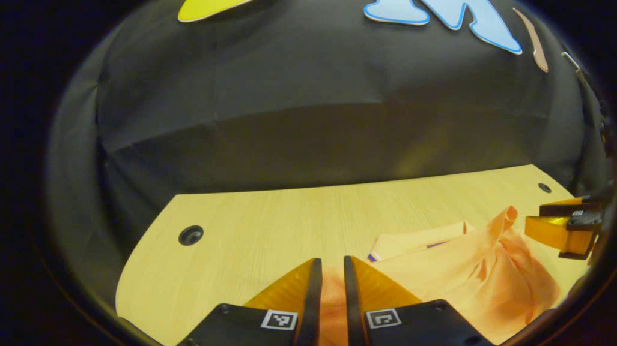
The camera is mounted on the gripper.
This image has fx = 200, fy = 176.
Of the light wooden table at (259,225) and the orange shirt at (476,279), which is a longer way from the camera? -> The light wooden table.
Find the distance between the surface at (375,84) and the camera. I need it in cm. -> Roughly 28.5 cm.
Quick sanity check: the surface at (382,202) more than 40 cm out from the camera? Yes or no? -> No.
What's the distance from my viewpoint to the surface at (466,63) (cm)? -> Roughly 22.5 cm.
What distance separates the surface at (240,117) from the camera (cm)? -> Roughly 33.7 cm.
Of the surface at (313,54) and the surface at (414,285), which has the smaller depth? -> The surface at (414,285).
